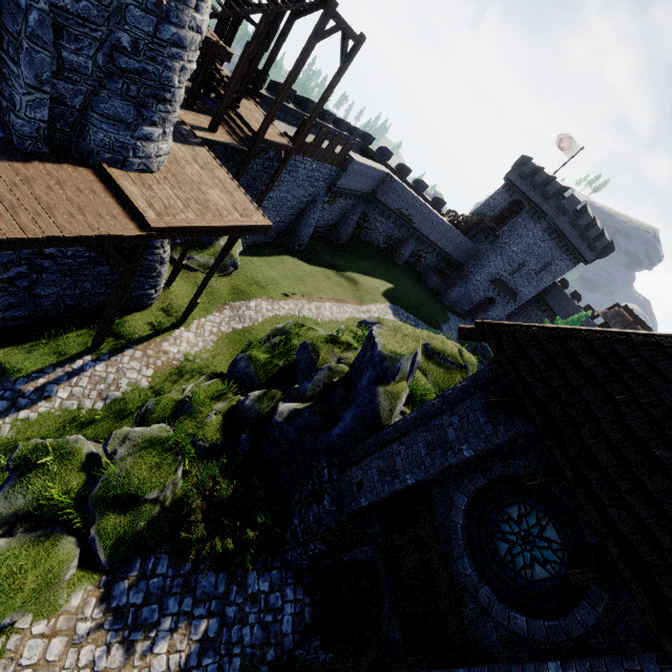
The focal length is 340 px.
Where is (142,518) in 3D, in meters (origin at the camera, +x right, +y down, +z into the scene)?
(-4.45, 4.19, 7.72)

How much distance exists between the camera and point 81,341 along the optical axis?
11789 millimetres

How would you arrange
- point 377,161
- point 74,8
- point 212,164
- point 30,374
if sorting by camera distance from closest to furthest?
point 74,8
point 30,374
point 212,164
point 377,161

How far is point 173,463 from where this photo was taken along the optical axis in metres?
8.51

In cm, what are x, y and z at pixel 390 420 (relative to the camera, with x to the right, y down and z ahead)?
(153, 239, 951)

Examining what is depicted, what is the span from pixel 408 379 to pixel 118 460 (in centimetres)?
844

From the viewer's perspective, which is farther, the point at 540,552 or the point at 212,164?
the point at 212,164

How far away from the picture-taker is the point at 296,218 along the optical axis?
28672mm

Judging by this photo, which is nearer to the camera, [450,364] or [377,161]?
[450,364]

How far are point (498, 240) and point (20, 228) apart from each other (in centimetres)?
4353

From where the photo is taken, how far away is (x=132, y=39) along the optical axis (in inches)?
300

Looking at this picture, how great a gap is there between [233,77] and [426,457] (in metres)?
15.7

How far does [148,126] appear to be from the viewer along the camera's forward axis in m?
9.33

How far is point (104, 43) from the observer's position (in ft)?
24.5

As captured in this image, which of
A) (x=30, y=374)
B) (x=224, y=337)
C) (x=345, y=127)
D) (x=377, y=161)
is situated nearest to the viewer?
(x=30, y=374)

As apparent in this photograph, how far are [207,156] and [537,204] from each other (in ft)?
123

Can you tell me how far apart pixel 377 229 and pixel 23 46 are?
112ft

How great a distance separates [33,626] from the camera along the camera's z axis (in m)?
6.06

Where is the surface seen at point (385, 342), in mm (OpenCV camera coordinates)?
(1466, 201, 9875)

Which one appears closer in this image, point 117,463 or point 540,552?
point 540,552

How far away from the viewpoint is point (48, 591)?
253 inches

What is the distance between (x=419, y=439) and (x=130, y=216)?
905 cm

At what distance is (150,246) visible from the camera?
1206cm
